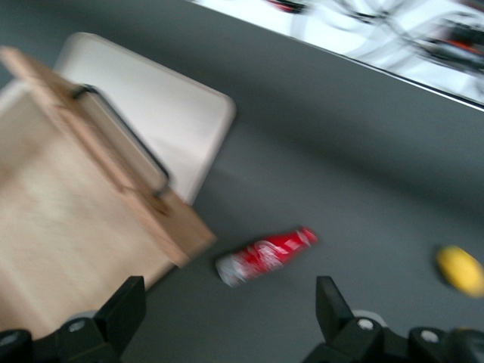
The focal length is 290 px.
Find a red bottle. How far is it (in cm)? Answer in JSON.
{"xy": [271, 252], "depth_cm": 53.9}
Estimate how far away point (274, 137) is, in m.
0.585
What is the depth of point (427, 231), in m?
0.561
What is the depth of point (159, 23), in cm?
60.2
